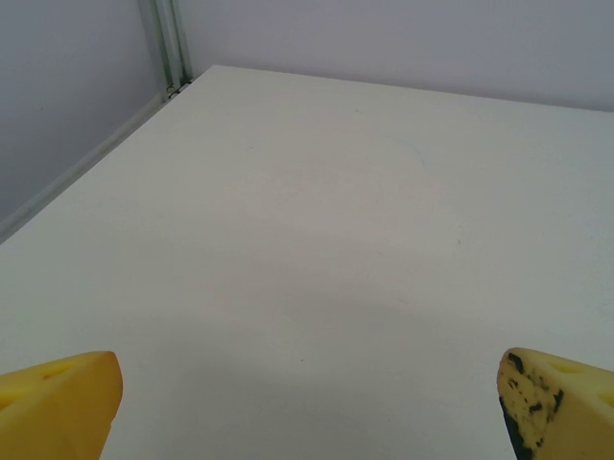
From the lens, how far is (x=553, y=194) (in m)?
0.29

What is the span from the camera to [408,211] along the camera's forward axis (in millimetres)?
271

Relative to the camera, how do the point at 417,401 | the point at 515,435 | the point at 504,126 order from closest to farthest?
the point at 515,435
the point at 417,401
the point at 504,126

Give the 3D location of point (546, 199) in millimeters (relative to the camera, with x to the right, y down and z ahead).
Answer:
(185, -23, 284)

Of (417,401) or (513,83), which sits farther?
(513,83)

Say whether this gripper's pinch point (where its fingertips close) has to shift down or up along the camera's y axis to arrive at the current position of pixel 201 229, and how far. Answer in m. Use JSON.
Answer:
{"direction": "up", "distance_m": 0.035}

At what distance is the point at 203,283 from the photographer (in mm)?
222

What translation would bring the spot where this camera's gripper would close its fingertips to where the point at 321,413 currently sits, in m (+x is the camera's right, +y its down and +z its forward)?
(0.006, 0.048, 0.076)

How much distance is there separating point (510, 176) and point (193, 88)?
338 mm

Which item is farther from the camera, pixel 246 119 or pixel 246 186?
pixel 246 119

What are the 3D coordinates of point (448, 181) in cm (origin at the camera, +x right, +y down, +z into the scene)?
(11.5, -3.9, 29.9)

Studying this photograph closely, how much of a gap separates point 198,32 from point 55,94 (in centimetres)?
18.8

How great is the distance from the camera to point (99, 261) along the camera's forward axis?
0.23 m

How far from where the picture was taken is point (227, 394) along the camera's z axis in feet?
0.57

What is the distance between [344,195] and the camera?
284 mm

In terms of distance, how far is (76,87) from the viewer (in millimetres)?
347

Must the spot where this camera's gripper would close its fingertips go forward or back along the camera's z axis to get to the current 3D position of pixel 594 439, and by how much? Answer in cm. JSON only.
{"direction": "back", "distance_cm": 3.0}

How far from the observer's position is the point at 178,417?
16.7 centimetres

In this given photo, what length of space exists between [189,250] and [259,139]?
144 mm

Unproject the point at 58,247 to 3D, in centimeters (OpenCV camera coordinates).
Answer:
(-15.9, 1.1, 24.2)

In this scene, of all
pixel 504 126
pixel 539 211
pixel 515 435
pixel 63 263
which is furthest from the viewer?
pixel 504 126

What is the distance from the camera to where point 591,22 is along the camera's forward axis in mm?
348

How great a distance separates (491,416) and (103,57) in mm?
431

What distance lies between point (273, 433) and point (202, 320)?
0.07 m

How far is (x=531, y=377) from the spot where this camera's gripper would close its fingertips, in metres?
0.05

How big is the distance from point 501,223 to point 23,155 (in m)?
0.38
